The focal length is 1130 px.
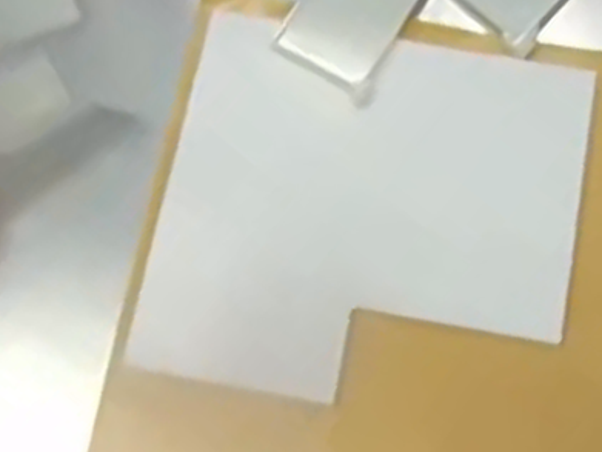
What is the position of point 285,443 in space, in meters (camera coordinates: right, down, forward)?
(-0.004, 0.067, 0.350)

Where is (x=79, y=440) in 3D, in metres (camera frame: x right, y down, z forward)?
(-0.068, 0.066, 0.357)

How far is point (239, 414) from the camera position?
1.164 feet

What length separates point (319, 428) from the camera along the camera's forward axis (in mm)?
350

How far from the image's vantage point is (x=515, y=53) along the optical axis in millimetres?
380

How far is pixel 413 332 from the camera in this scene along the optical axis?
35.7 centimetres

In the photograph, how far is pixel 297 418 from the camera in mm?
352

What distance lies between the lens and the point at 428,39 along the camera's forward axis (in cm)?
38.2

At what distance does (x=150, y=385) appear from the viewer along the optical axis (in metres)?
0.358

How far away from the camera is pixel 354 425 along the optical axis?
0.349 metres

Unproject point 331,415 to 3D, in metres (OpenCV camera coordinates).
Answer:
(0.010, 0.059, 0.351)

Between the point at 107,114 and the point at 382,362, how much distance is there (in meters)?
0.129

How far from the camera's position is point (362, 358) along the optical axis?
355 millimetres
